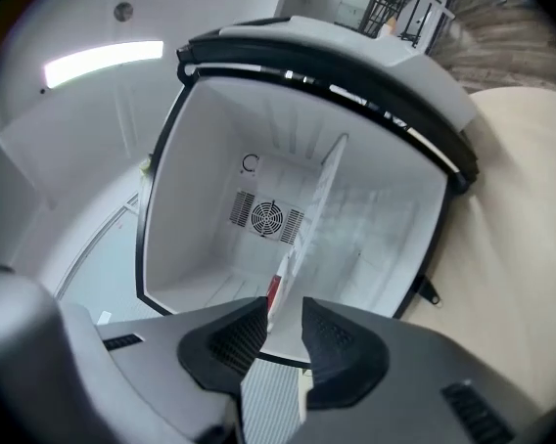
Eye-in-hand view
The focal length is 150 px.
> In three-dimensional space, how far apart are pixel column 275, row 359 and pixel column 291, row 240?
Approx. 26.8 cm.
> I'm wondering how far pixel column 339, row 274 is from pixel column 344, row 111.
Approx. 37.6 cm.
> How far into the scene is pixel column 365, row 132, counting from the camera?
Approx. 16.6 cm.
> Pixel column 344, row 111 and pixel column 291, row 240: which of them is farther from the lens?
Pixel column 291, row 240.
> What's the depth of pixel column 309, row 292 in this frame?
Approx. 39.2 cm.
> Can you estimate how far pixel column 309, row 292 is from pixel column 155, row 273?
Approx. 37.6 cm.
> Is pixel column 275, row 359 more in the foreground than pixel column 339, row 274? Return a boolean.
True
> How far is pixel column 155, row 273 from where the picture was taken?
Approx. 21.8 cm.
